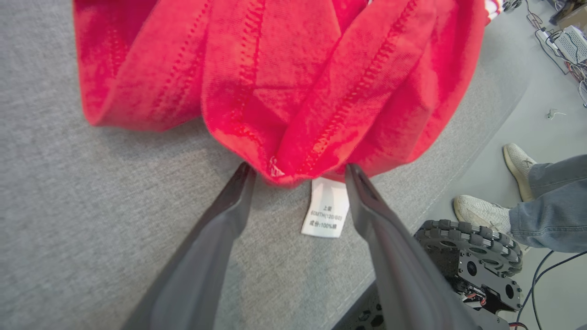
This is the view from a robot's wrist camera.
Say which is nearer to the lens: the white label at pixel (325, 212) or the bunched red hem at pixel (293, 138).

the bunched red hem

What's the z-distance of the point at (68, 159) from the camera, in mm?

about 86 millimetres

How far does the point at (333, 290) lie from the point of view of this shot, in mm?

about 124 millimetres

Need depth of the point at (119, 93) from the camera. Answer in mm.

about 67 millimetres

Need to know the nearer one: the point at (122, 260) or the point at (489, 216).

the point at (122, 260)

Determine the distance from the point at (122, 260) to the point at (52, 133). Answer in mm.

about 59 millimetres

